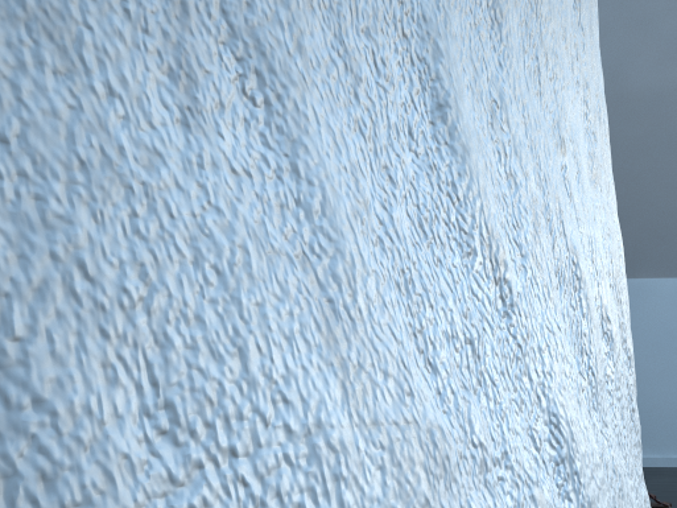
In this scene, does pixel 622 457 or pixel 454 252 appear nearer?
pixel 454 252

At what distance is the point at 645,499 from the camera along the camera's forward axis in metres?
0.48

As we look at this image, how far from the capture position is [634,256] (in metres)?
5.72

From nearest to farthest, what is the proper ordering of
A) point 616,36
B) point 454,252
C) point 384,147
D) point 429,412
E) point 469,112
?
point 429,412 → point 384,147 → point 454,252 → point 469,112 → point 616,36

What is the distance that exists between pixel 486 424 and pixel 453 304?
29mm

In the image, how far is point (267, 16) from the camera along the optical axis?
228 millimetres

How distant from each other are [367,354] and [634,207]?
551 centimetres

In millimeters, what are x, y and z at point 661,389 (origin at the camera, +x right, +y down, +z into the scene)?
(1624, 686, 5763)

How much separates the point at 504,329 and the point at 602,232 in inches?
7.7

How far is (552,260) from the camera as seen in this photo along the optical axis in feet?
1.18

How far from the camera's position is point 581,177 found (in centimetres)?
45

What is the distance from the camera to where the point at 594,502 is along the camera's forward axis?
0.33 meters

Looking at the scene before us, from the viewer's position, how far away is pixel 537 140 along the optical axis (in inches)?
15.1

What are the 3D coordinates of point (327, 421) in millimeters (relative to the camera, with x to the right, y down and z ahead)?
(-2, 28, 199)

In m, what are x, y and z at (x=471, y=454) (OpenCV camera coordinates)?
(0.03, 0.04, 0.25)

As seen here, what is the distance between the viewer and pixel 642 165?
17.6 feet

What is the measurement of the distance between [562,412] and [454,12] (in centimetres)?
12

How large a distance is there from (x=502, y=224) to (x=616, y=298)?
0.19 metres

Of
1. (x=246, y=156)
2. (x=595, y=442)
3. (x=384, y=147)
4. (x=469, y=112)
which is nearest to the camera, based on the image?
(x=246, y=156)

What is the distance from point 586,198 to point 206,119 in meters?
0.28

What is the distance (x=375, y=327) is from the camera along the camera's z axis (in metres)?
0.23

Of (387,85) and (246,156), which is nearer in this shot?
(246,156)

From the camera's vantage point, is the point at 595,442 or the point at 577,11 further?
the point at 577,11
